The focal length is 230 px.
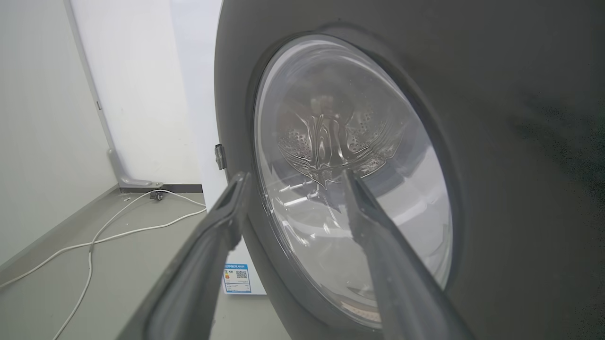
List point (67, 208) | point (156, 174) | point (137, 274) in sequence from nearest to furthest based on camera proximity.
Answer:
point (137, 274)
point (67, 208)
point (156, 174)

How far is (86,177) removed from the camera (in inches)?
37.77

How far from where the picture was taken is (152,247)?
33.41 inches

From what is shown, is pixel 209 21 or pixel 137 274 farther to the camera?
pixel 137 274

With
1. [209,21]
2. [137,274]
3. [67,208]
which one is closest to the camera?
[209,21]

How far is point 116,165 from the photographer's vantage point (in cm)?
110.7

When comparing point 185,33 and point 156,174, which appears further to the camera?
point 156,174

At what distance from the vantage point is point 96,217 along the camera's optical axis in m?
1.005

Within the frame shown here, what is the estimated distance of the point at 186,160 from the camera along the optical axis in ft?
3.670

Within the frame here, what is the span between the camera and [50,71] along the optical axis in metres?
0.794

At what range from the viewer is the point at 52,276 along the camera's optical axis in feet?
2.368

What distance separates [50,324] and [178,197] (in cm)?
63.4

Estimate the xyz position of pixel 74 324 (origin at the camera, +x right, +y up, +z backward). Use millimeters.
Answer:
(-604, -435, -585)

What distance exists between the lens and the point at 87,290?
2.241 feet

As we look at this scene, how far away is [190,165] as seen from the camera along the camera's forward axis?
3.702 feet

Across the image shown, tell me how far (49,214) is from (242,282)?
2.577ft

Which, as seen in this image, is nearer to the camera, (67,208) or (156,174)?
(67,208)

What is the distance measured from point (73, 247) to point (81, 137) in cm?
43.8

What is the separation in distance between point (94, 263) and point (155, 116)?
0.613 metres

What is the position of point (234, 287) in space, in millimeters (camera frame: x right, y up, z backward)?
(-177, -336, -624)

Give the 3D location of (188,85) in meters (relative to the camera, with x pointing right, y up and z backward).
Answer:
(-0.197, 0.137, -0.412)

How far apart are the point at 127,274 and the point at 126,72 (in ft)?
2.582

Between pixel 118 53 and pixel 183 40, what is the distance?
2.633 feet
